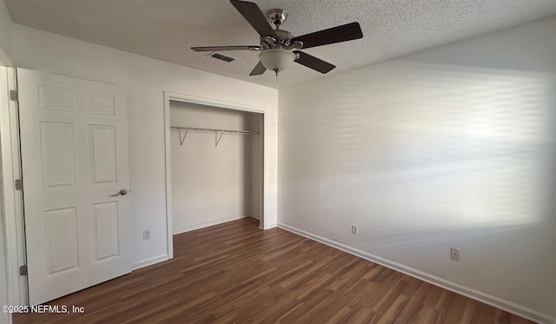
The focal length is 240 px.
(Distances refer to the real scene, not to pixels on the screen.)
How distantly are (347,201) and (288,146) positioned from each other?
134 centimetres

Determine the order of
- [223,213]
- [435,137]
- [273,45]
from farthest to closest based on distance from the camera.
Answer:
[223,213], [435,137], [273,45]

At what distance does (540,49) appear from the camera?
1.92 meters

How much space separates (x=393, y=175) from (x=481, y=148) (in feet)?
2.80

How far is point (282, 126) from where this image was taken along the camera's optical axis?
4.09 m

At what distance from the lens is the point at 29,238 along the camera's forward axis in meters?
2.08

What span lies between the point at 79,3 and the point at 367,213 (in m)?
3.47

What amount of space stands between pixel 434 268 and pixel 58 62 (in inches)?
170

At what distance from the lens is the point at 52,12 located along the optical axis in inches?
74.1

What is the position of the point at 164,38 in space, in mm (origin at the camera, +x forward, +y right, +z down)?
(2293, -1104, -1201)

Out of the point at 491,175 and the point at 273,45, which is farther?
the point at 491,175

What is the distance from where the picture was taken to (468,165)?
2270 millimetres

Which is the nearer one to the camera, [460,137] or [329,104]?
[460,137]

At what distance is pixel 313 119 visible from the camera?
362 cm

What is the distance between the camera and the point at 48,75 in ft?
6.97

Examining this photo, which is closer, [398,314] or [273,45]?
[273,45]

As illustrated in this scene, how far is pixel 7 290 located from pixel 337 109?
3.70 m

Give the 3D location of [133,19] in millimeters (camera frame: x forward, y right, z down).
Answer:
(1967, -1208, -1190)

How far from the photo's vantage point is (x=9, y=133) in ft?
6.50

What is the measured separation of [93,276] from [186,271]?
0.89m

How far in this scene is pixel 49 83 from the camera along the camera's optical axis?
2.13m

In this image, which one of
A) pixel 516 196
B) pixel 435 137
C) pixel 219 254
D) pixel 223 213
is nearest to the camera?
pixel 516 196

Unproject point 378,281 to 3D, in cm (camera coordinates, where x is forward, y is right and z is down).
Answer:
(256, 109, 130)
